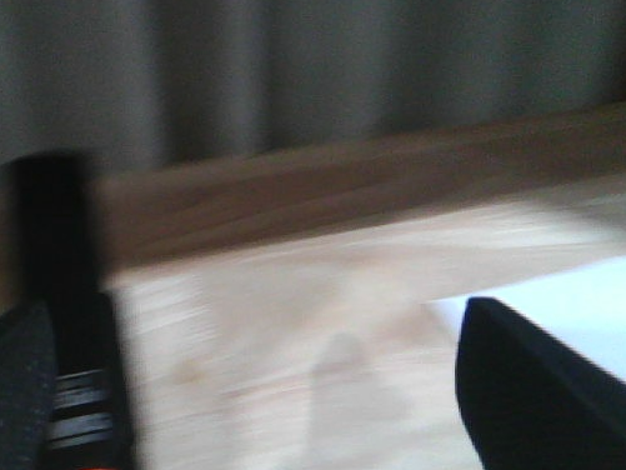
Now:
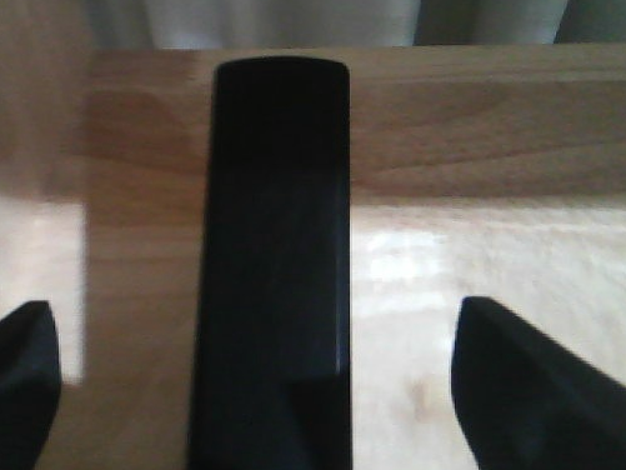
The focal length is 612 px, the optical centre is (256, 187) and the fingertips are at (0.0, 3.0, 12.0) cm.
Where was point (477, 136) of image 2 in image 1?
[200, 217]
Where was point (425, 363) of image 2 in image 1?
[188, 351]
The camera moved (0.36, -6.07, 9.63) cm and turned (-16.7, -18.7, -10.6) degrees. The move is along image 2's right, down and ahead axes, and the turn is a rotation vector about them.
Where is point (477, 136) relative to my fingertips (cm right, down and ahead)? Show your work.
In image 1: (200, 217)
Lens distortion: small
Without the rotation = (200, 217) rotated by (16.7, 18.7, 10.6) degrees = (417, 41)
Shift in y = 41 - 136 = -95 px
Pixels from centre = 41 - 187 = -146 px
Depth = (focal length * move down - pixels from centre * move ahead) / shift = (612 * (-6.07) - (-146) * 9.63) / (-95) = (-3714.84 - (-1405.98)) / (-95) = -2308.86 / (-95) = 24.3 cm
Right of the camera = (x - centre x) * depth / focal length = (477 - 256) * 24.3 / 612 = 8.8 cm
Down from the camera = (y - centre y) * depth / focal length = (136 - 187) * 24.3 / 612 = -2.0 cm
Offset = (right, down, depth) - fingertips = (8.8, -2.0, 24.3) - (0.0, 3.0, 12.0) = (8.8, -5.0, 12.3) cm
Between the fingers? no
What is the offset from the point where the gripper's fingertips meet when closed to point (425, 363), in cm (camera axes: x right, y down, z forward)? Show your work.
In image 1: (188, 351)
Lens distortion: small
Without the rotation = (188, 351) rotated by (16.7, 18.7, 10.6) degrees = (377, 173)
Shift in y = 173 - 363 = -190 px
Pixels from centre = 173 - 187 = -14 px
Depth = (focal length * move down - pixels from centre * move ahead) / shift = (612 * (-6.07) - (-14) * 9.63) / (-190) = (-3714.84 - (-134.82)) / (-190) = -3580.02 / (-190) = 18.8 cm
Right of the camera = (x - centre x) * depth / focal length = (425 - 256) * 18.8 / 612 = 5.2 cm
Down from the camera = (y - centre y) * depth / focal length = (363 - 187) * 18.8 / 612 = 5.4 cm
Offset = (right, down, depth) - fingertips = (5.2, 5.4, 18.8) - (0.0, 3.0, 12.0) = (5.2, 2.4, 6.8) cm
Between the fingers? no
